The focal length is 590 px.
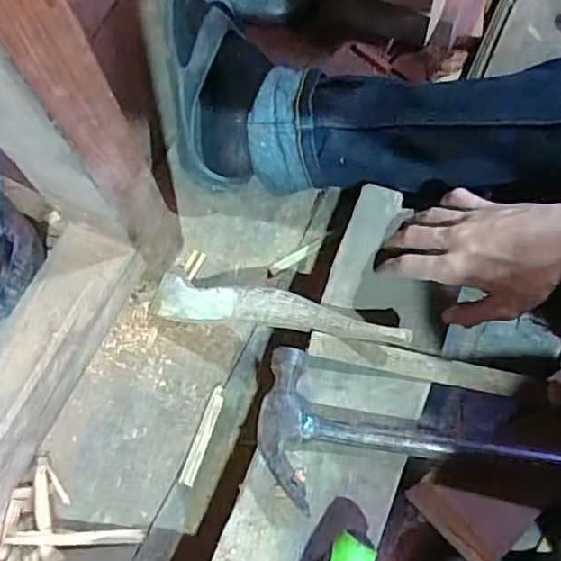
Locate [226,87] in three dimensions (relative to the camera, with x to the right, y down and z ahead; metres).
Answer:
(-0.059, -0.212, 0.649)

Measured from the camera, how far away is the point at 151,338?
0.622 m

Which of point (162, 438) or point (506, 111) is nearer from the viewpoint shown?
point (506, 111)

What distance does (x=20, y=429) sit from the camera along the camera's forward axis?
50.9cm

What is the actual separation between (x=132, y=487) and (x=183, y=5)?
50.5 cm

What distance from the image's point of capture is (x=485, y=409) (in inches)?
21.86

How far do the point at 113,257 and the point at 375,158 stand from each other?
0.878 ft

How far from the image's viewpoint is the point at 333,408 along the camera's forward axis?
494 millimetres

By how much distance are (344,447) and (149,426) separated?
0.217 m

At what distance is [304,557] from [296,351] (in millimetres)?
159

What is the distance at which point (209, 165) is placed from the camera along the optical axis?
0.622 meters

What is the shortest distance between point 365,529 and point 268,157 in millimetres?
358

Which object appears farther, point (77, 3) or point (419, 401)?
point (77, 3)

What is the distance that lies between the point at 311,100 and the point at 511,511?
1.323 ft

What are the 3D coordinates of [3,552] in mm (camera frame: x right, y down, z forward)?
(-256, 251, 545)

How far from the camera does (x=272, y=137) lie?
0.590 metres

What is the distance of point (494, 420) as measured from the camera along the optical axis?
21.75 inches

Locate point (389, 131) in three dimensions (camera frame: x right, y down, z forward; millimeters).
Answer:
(102, -140, 553)

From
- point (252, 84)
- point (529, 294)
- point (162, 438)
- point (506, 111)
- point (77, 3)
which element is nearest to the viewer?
point (529, 294)

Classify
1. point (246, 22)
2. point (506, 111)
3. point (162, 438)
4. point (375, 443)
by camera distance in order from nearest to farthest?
point (375, 443) → point (506, 111) → point (162, 438) → point (246, 22)

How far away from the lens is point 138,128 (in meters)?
0.703

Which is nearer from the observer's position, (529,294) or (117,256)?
(529,294)

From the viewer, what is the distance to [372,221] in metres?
0.554
